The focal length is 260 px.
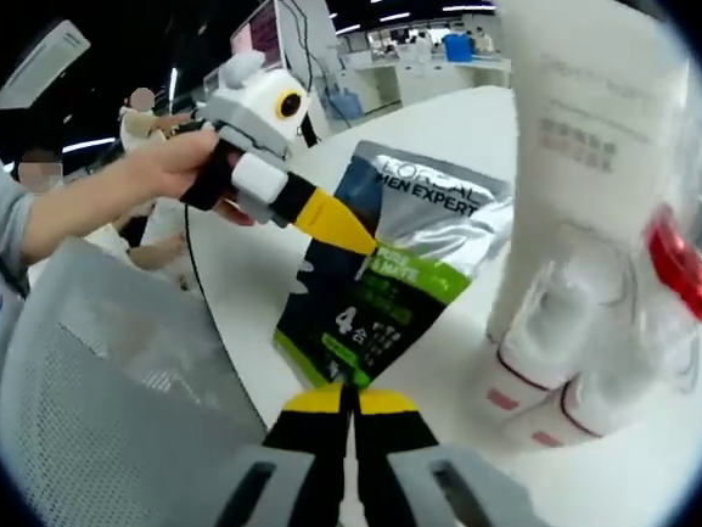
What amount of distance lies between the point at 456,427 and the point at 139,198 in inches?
11.15

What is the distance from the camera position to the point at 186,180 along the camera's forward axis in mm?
168

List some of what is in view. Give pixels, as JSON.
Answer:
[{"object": "tall white tube", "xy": [587, 139]}, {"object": "red collar", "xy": [681, 267]}]

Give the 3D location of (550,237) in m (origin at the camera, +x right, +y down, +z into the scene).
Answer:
(0.061, -0.008, 0.061)

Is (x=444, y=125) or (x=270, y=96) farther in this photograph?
(x=444, y=125)

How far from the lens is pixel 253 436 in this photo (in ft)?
0.460

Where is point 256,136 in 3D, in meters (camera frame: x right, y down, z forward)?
(-0.073, -0.097, 0.170)

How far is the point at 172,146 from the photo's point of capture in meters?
0.142

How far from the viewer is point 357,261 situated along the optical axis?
15.3 centimetres

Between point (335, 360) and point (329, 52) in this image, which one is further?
point (329, 52)

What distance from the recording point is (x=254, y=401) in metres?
0.157

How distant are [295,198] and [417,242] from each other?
0.241ft

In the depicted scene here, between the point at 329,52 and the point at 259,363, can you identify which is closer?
the point at 259,363

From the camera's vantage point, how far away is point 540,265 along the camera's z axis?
2.69 inches

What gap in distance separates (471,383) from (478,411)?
0.76 inches

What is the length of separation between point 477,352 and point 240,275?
236 mm

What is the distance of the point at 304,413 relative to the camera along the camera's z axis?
80mm

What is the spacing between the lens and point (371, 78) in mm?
2869
